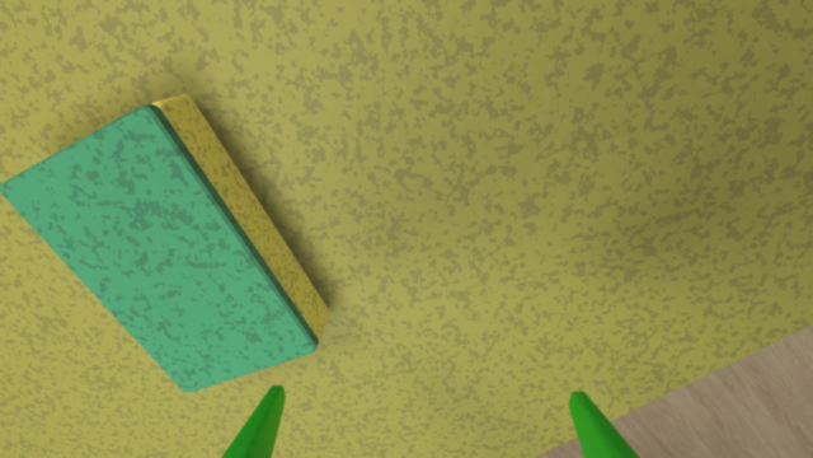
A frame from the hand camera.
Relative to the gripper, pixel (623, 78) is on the right.
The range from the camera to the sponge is 15.0 centimetres.
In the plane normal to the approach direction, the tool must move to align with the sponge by 9.2 centimetres left and 3.5 centimetres up.
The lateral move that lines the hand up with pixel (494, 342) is 3.5 centimetres right.
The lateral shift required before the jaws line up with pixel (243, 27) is 6.3 centimetres left.
